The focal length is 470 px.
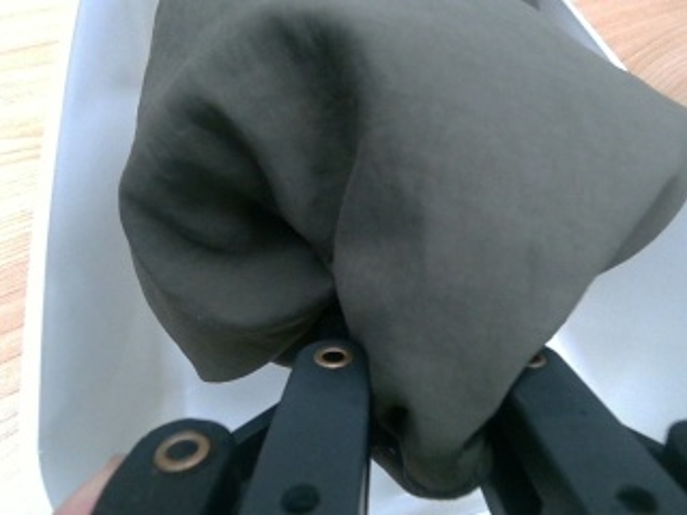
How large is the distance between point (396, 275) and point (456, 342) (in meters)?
0.013

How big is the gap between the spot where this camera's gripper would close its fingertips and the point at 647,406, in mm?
152

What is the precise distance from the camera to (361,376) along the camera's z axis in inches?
2.77

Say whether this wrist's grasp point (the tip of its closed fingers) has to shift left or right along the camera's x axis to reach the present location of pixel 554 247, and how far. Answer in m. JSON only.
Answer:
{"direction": "right", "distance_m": 0.018}

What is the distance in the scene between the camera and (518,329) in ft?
0.215

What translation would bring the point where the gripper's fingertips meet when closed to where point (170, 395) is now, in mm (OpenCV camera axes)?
(-80, 47, 71)

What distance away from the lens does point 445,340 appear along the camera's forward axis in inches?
2.71

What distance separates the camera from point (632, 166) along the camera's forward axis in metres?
0.066

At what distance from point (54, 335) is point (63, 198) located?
38 mm

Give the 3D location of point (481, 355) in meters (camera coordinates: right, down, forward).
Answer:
(0.020, 0.014, 0.067)

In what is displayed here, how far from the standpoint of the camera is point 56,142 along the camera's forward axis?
0.124 meters

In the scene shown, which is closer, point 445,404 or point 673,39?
point 445,404

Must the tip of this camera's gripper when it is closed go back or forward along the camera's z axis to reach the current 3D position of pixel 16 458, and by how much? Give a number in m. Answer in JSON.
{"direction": "forward", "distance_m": 0.053}

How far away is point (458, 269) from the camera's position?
67 millimetres

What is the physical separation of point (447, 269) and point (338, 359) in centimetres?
2.4

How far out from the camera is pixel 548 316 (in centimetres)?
6.5

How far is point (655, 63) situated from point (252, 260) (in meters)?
0.438

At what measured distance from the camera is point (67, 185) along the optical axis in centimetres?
12.5

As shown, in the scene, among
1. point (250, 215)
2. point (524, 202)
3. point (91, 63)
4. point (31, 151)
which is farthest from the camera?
point (31, 151)

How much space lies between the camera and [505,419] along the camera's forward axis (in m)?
0.069

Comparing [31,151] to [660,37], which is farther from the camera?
[660,37]

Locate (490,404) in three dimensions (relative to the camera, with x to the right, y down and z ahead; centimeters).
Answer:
(2.1, 2.1, 6.7)

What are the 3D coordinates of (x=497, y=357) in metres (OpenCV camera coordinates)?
(0.022, 0.014, 0.066)

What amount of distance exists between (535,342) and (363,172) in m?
0.036

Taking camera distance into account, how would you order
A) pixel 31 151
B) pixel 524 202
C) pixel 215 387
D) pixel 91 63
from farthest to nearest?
pixel 31 151 → pixel 215 387 → pixel 91 63 → pixel 524 202

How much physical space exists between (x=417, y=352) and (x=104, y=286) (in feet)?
0.350

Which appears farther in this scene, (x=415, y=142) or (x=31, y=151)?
(x=31, y=151)
